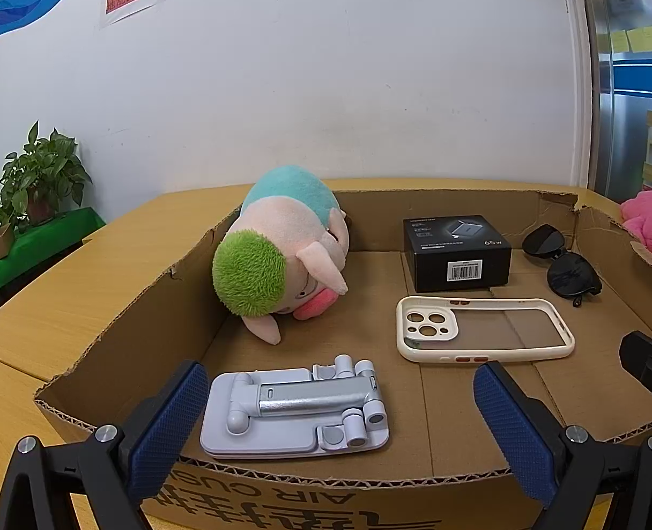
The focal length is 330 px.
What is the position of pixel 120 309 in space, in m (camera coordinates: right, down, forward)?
(-0.239, 0.050, 0.328)

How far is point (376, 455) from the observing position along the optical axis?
0.160 meters

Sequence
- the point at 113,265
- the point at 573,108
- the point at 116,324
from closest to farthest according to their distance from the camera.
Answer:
the point at 116,324 → the point at 113,265 → the point at 573,108

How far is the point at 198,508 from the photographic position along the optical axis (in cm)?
10.1

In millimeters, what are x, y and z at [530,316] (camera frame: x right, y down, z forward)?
(186, 47, 256)

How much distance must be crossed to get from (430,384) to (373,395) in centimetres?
5.5

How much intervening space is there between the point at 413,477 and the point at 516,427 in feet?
0.331

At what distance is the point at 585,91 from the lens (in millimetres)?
671

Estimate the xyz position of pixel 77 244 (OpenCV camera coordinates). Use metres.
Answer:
(-0.913, -0.076, 0.956)

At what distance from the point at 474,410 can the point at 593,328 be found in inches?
6.40

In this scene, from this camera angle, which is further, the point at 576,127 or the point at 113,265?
the point at 576,127

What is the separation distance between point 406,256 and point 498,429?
0.294 meters

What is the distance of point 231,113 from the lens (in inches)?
32.97

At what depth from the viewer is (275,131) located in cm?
85.3

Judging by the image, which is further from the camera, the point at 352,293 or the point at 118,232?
the point at 118,232

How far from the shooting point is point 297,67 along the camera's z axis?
2.524ft

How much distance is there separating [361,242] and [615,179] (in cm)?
93.5

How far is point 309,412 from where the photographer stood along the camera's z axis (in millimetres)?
170

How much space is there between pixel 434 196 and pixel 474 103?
590mm

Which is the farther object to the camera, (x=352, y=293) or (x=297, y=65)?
(x=297, y=65)

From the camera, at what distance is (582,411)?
0.505 ft

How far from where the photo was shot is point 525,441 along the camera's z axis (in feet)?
0.210

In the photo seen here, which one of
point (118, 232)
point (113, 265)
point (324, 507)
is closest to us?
point (324, 507)
